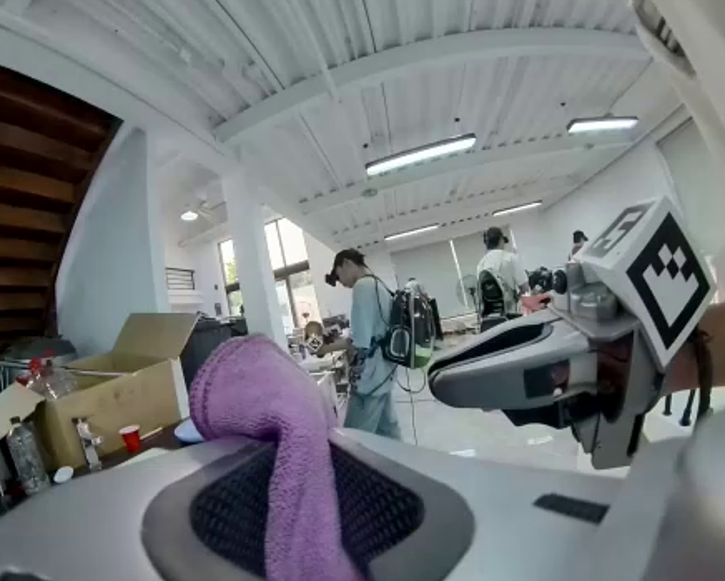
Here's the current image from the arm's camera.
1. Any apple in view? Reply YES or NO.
NO.
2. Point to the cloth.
(285,458)
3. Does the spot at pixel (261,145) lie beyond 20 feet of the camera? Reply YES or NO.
NO.
